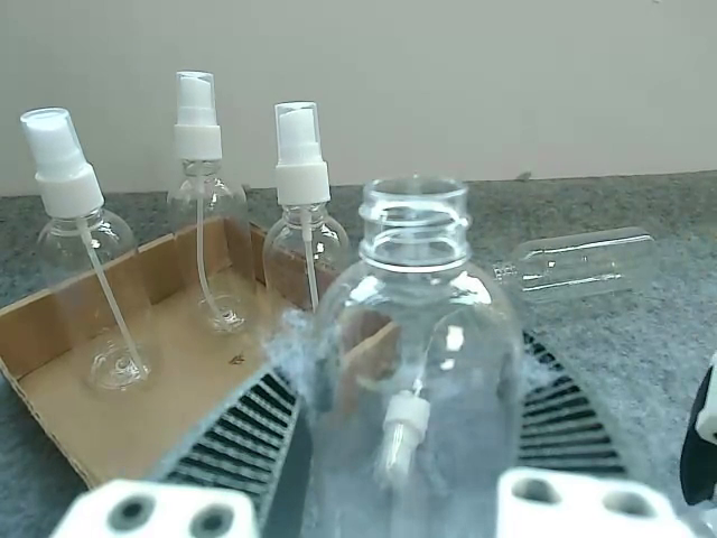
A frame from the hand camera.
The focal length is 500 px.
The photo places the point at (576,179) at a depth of 50.5cm.
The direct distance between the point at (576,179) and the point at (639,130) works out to 6.8cm.
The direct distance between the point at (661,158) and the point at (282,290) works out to 43.1cm.
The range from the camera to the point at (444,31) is 40.4cm.
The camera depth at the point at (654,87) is 45.4cm.
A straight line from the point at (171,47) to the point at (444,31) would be 21.2cm long.
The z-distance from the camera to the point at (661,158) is 49.2cm.
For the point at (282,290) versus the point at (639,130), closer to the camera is the point at (282,290).
